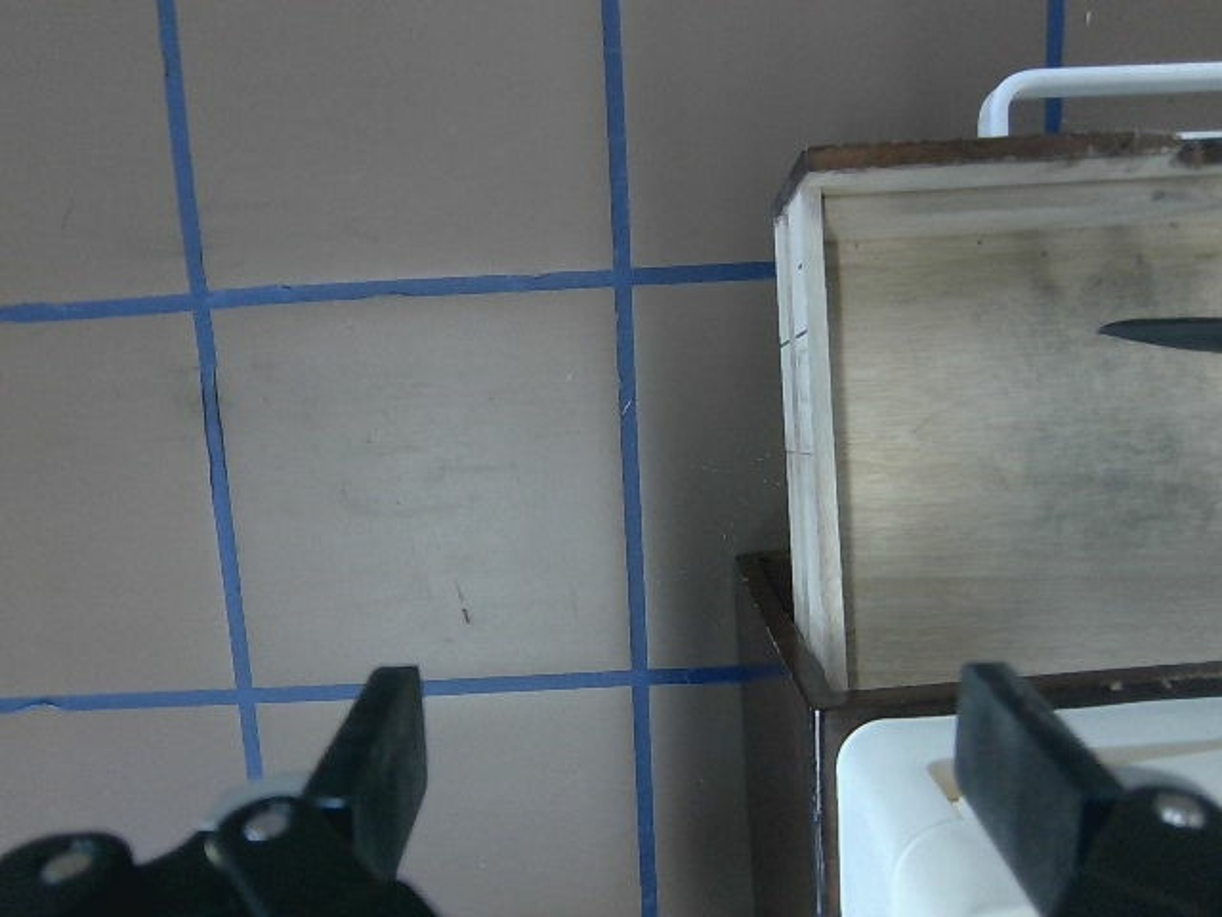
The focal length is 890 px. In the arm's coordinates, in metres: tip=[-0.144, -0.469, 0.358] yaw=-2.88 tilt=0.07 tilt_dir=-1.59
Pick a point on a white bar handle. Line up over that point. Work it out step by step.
White bar handle: at (1135, 77)
Where the gripper would land: (649, 435)
Error right in the picture ≈ 0.194 m
Error up in the picture ≈ 0.157 m
Picture right, in the arm's axes = (cos(yaw), sin(yaw)) = (cos(-2.88), sin(-2.88)) = (-0.966, -0.259)
Picture up, in the arm's axes = (-sin(yaw), cos(yaw)) = (0.259, -0.966)
Move = error right × picture right + error up × picture up = 0.194 × (-0.966, -0.259) + 0.157 × (0.259, -0.966) = (-0.147, -0.202) m
Goal = tip + move = (-0.144, -0.469) + (-0.147, -0.202) = (-0.291, -0.671) m
Length of the move = √((-0.147)² + (-0.202)²) = 0.250 m
Lined up already (within 0.02 m)? 0.250 ≥ 0.02, so no
